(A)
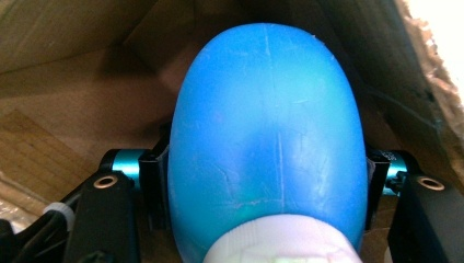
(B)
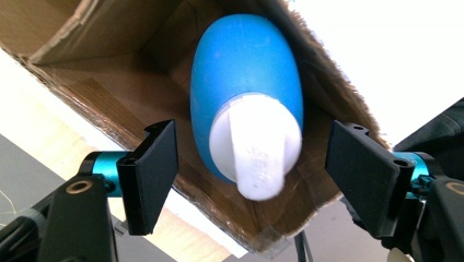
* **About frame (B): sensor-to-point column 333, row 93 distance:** 12.5 centimetres
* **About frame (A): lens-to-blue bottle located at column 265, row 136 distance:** 6.7 centimetres
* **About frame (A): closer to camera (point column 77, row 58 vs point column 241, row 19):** point column 77, row 58
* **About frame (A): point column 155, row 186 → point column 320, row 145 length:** 5.5 centimetres
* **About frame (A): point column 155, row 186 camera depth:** 8.0 centimetres
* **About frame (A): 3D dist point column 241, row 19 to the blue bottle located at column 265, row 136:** 14.8 centimetres
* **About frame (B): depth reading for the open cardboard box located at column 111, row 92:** 12.9 centimetres
